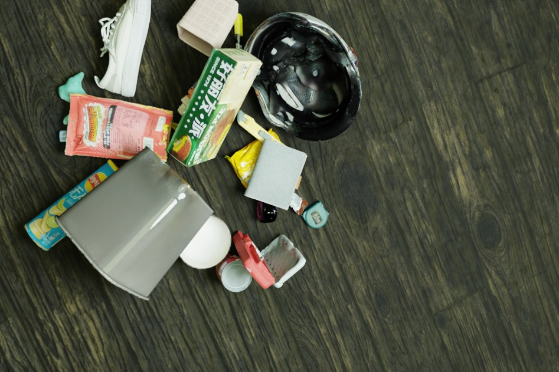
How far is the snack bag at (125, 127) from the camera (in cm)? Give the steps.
Opposite edges: (67, 123), (169, 135)
True size across the view ≈ 20.8 cm
Size in the image = √((169 − 67)² + (135 − 123)²) = 103 px
Focal length ≈ 540 px
Distance = focal length × true size / size in the image = 540 × 20.8 / 103 = 109.0 cm
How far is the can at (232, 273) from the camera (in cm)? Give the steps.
Opposite edges: (223, 259), (243, 290)
True size across the view ≈ 7.9 cm
Size in the image = √((243 − 223)² + (290 − 259)²) = 37 px
Distance = focal length × true size / size in the image = 540 × 7.9 / 37 = 115.3 cm
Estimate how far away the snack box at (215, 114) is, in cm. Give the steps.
Opposite edges: (243, 49), (185, 165)
True size across the view ≈ 26.0 cm
Size in the image = √((243 − 185)² + (165 − 49)²) = 130 px
Distance = focal length × true size / size in the image = 540 × 26.0 / 130 = 108.0 cm
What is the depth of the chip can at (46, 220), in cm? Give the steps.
Opposite edges: (29, 236), (117, 168)
True size across the view ≈ 22.5 cm
Size in the image = √((117 − 29)² + (236 − 168)²) = 111 px
Distance = focal length × true size / size in the image = 540 × 22.5 / 111 = 109.5 cm
